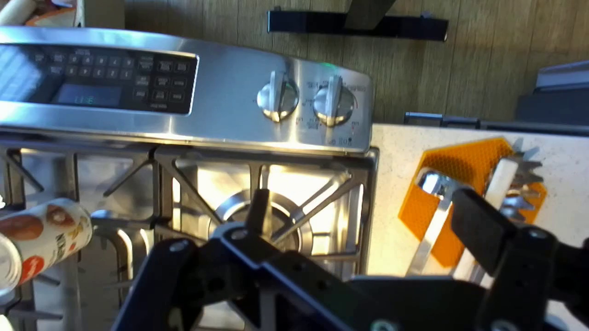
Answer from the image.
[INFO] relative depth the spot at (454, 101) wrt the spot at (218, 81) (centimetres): 85
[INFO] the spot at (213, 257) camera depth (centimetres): 11
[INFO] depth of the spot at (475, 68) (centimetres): 109
